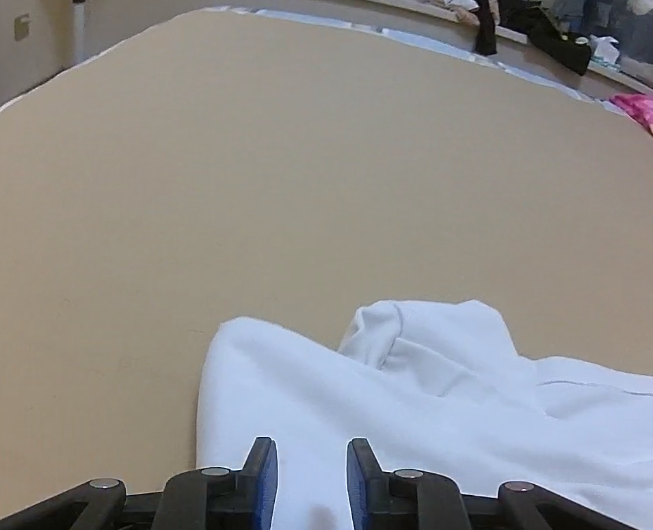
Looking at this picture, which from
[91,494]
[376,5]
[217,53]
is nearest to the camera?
[91,494]

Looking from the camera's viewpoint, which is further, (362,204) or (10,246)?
(362,204)

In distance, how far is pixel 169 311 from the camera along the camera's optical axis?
30.1 cm

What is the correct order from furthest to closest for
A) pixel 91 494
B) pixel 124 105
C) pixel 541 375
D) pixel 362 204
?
pixel 124 105 > pixel 362 204 > pixel 541 375 > pixel 91 494

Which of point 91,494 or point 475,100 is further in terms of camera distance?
point 475,100

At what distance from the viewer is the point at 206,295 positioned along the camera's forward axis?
1.050 feet

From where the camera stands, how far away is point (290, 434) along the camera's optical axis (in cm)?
20.7

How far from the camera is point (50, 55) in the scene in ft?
5.397

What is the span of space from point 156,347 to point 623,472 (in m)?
0.275

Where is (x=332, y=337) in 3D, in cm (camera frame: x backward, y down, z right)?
(-30.9, 4.4, 0.4)

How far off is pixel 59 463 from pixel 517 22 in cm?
190.2

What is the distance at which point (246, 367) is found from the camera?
22.7 centimetres

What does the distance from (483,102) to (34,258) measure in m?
0.751

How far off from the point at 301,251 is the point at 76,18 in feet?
5.364

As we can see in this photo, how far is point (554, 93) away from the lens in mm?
1107

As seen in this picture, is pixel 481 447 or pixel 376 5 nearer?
pixel 481 447

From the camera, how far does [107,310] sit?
292 millimetres

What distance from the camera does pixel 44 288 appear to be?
297 mm

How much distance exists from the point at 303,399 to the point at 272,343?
0.030 m

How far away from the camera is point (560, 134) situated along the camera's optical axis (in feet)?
2.645

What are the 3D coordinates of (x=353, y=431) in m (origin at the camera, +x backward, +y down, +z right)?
(-0.214, 0.072, 0.012)

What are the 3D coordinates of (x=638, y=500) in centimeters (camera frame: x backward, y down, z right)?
(-21.9, 12.2, 17.2)

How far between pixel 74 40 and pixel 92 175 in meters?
1.522
